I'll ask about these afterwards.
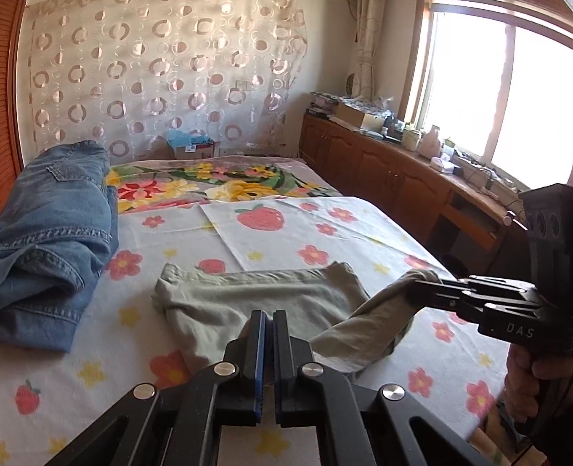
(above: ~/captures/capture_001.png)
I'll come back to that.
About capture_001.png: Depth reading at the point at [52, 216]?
0.17 m

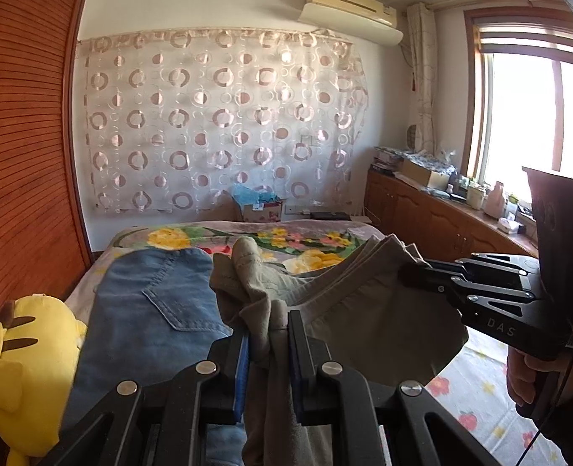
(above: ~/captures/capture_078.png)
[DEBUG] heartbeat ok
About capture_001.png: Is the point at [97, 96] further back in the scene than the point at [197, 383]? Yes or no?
yes

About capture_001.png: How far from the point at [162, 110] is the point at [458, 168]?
2.08 m

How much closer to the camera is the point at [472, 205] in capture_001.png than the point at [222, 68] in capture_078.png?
0.43 m

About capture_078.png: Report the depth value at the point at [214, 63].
1.55 m

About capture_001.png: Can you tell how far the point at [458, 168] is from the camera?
1.34 m

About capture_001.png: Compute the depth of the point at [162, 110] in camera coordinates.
1.66 m

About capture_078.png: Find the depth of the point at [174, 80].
1.51 m

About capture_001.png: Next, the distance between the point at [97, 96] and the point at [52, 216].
1.90 m

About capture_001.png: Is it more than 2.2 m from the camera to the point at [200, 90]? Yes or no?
no

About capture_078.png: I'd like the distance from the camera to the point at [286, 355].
0.10 m

